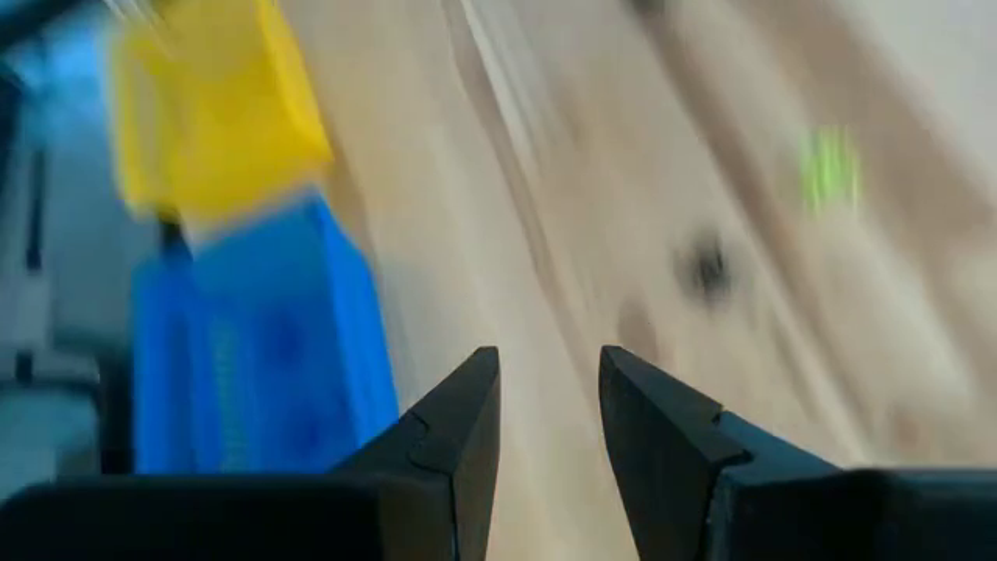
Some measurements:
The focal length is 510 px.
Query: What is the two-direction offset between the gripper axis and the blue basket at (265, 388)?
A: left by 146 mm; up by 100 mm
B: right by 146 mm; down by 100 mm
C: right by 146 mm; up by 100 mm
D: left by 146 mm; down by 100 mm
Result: D
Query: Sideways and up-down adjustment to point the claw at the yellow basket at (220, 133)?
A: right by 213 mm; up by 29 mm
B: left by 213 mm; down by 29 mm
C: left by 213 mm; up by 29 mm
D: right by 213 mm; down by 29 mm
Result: C
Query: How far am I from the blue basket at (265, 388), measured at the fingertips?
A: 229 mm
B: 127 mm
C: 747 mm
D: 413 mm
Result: A
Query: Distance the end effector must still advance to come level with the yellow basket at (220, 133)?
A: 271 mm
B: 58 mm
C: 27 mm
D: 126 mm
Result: A
